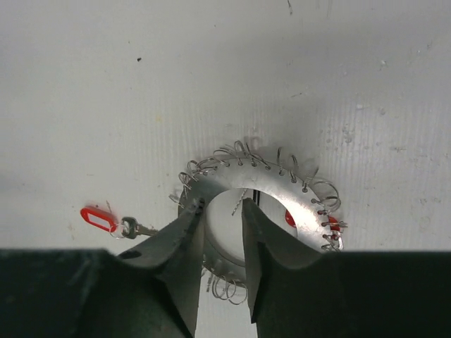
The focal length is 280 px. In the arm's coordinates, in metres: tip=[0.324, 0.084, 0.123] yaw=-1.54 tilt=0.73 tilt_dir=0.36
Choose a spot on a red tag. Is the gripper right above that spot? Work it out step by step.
Red tag: pixel (97, 217)
Spot straight below the gripper: (257, 168)
Gap right in the picture: about -0.181 m
Gap up in the picture: about -0.068 m
Picture right, in the arm's axes = (cos(yaw), sin(yaw)) = (cos(-1.54), sin(-1.54)) = (0.031, -1.000)
Picture up, in the arm's axes = (-sin(yaw), cos(yaw)) = (1.000, 0.031)
Move = gap right * picture right + gap up * picture up = -0.181 * (0.031, -1.000) + (-0.068) * (1.000, 0.031) = (-0.074, 0.179) m
Goal = tip + move = (0.324, 0.084) + (-0.074, 0.179) = (0.250, 0.263) m
Distance to move = sqrt((-0.074)^2 + 0.179^2) = 0.194 m
Lined up (within 0.02 m)? 0.194 >= 0.02, so no
